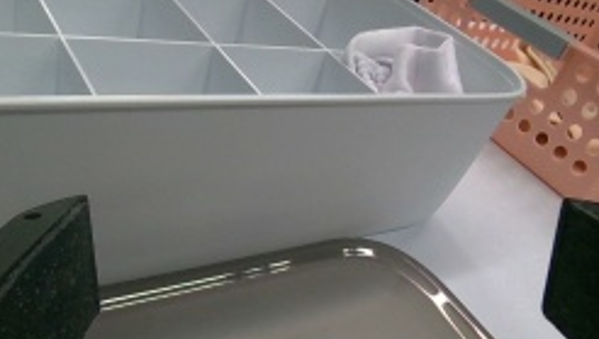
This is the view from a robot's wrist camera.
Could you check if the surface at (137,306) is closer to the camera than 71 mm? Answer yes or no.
No

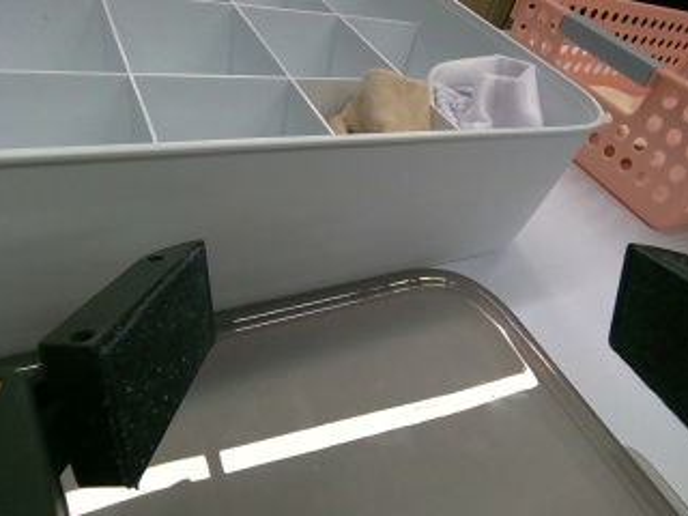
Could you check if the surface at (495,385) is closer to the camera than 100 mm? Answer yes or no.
No

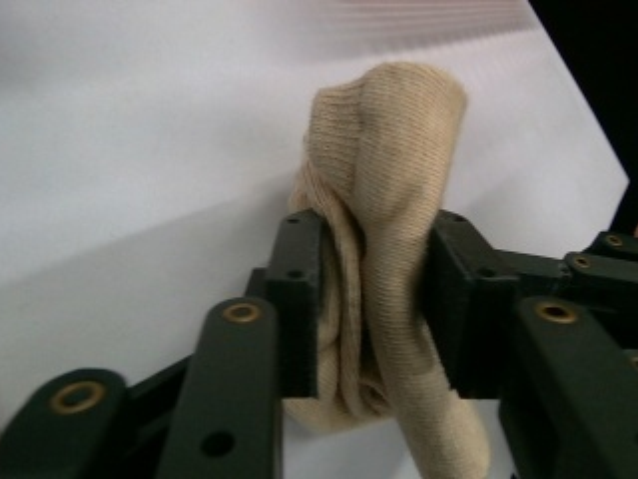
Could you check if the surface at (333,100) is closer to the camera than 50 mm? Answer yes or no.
No

